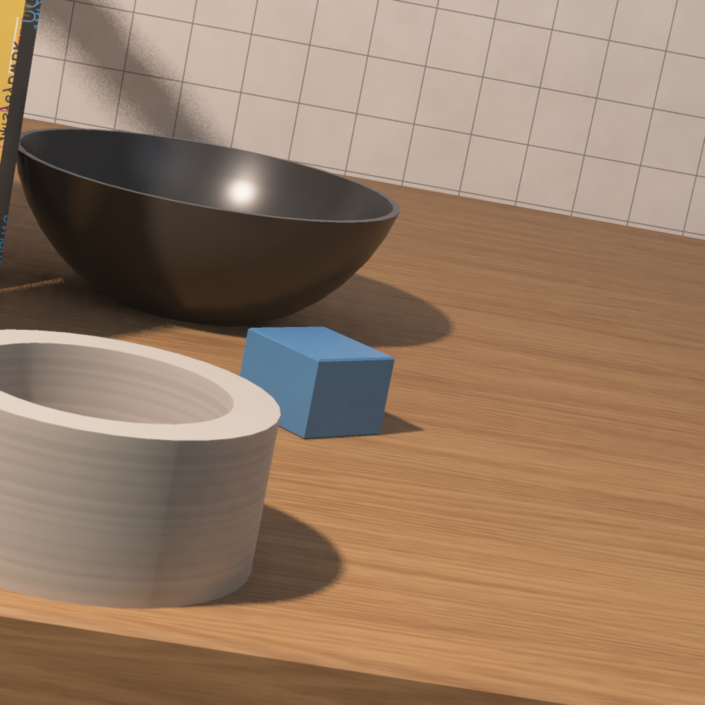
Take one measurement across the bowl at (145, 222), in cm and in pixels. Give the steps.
Real size ≈ 14.3 cm
Endpoints: (27, 200), (363, 264)
Apparent size = sqrt((363 - 27)^2 + (264 - 200)^2) = 342 px
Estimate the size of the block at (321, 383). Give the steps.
Real size ≈ 5.4 cm
Endpoints: (241, 369), (387, 396)
Apparent size = sqrt((387 - 241)^2 + (396 - 369)^2) = 148 px
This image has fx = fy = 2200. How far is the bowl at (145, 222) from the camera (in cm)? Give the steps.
Depth = focal length * real size / apparent size = 2200 * 14.3 / 342 = 92.0 cm
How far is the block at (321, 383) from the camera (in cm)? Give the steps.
Depth = focal length * real size / apparent size = 2200 * 5.4 / 148 = 80.3 cm
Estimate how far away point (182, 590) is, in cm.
59.8
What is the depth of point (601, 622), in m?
0.65
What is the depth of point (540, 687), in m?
0.59
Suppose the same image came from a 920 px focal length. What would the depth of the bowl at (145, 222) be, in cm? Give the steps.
Depth = focal length * real size / apparent size = 920 * 14.3 / 342 = 38.5 cm
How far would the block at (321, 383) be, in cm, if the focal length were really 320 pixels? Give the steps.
Depth = focal length * real size / apparent size = 320 * 5.4 / 148 = 11.7 cm
